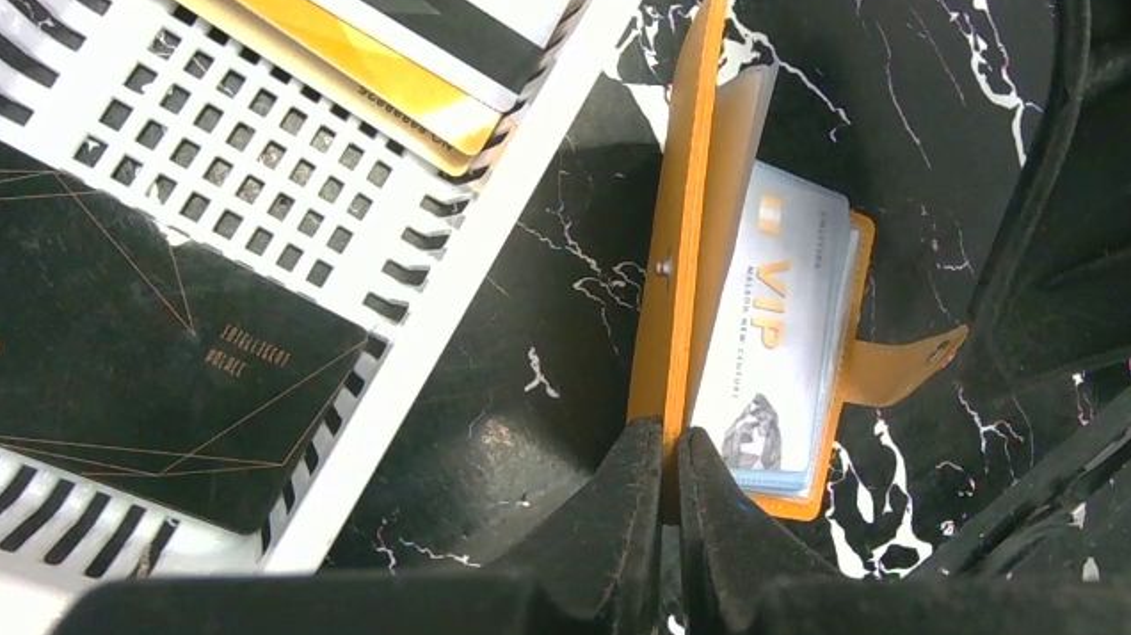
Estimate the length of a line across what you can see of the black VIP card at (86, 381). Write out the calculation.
Physical size ≈ 5.3 cm
Edge pixels: (47, 463), (161, 231)
Size in the image = √((161 − 47)² + (463 − 231)²) = 258 px
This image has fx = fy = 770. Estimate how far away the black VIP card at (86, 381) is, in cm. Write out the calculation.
Depth = focal length × physical size ÷ size in the image = 770 × 5.3 ÷ 258 = 15.8 cm
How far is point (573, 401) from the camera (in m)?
0.221
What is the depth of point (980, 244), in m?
0.291
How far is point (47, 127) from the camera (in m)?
0.162
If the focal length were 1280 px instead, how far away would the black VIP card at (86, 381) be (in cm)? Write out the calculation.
Depth = focal length × physical size ÷ size in the image = 1280 × 5.3 ÷ 258 = 26.3 cm
